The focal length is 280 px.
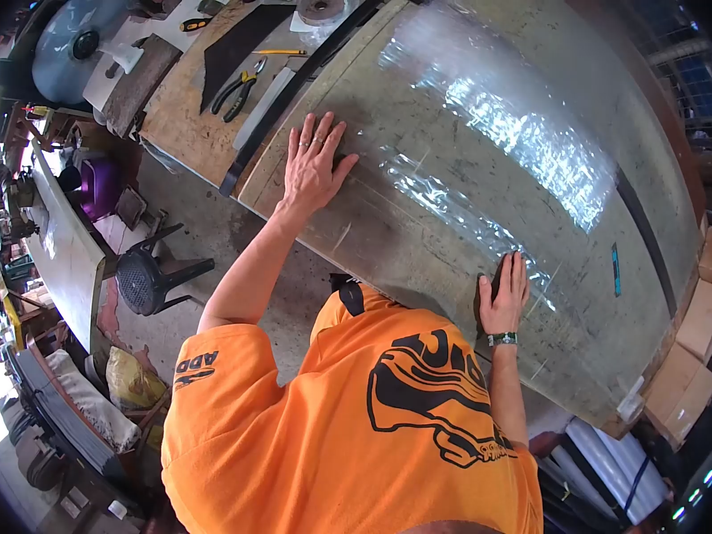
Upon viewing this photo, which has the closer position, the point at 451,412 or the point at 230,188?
the point at 451,412

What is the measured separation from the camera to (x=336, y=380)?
232mm

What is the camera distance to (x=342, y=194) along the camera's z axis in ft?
1.54

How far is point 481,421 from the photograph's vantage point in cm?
22.1

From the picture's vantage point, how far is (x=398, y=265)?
50.0 cm

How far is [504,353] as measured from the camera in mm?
426

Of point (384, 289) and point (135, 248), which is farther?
point (135, 248)

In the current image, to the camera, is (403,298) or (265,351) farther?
(403,298)

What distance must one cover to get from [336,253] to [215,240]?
1.12 meters

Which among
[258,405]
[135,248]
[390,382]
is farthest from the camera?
[135,248]

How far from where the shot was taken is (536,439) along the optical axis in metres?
1.59

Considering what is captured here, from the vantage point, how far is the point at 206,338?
0.959 feet

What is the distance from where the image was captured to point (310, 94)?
424mm

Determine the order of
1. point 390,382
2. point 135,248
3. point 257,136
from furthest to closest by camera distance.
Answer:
point 135,248 → point 257,136 → point 390,382

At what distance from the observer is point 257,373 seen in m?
0.25

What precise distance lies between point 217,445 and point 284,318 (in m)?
1.33

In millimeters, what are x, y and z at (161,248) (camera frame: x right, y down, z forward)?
(-1179, -106, 1358)

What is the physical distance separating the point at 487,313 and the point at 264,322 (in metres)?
1.22

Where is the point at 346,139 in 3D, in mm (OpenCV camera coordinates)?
(-17, -224, 446)

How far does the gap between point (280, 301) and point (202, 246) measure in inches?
21.24

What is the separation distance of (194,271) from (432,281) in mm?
1198

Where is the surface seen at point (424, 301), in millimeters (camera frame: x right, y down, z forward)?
(132, 67, 513)

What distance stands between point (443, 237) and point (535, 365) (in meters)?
0.43
